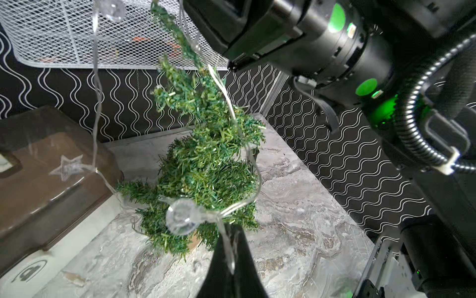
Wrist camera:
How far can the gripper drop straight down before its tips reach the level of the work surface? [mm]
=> 396
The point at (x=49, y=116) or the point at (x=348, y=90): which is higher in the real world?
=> point at (x=348, y=90)
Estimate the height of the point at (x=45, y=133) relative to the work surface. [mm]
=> 215
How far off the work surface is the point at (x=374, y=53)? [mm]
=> 487
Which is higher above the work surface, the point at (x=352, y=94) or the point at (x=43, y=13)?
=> point at (x=352, y=94)
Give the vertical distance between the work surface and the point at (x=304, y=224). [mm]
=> 0
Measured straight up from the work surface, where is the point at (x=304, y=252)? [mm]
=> 0
